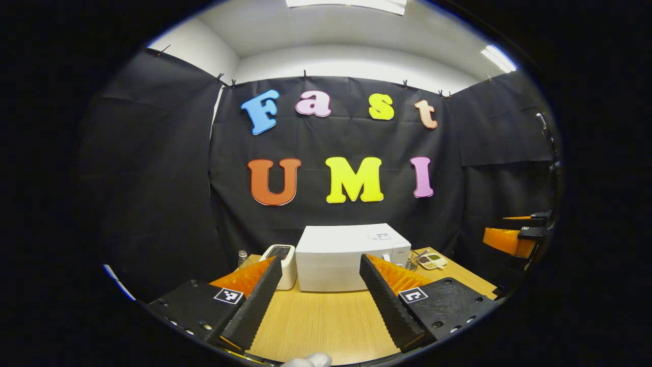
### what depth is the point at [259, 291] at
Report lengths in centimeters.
7.7

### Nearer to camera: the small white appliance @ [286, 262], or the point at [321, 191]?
small white appliance @ [286, 262]

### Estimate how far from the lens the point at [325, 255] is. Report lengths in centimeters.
46.3

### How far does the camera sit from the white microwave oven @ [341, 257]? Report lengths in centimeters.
46.3

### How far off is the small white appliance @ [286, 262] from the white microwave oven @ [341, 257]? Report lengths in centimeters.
20.8

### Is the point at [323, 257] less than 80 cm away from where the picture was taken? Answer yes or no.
yes

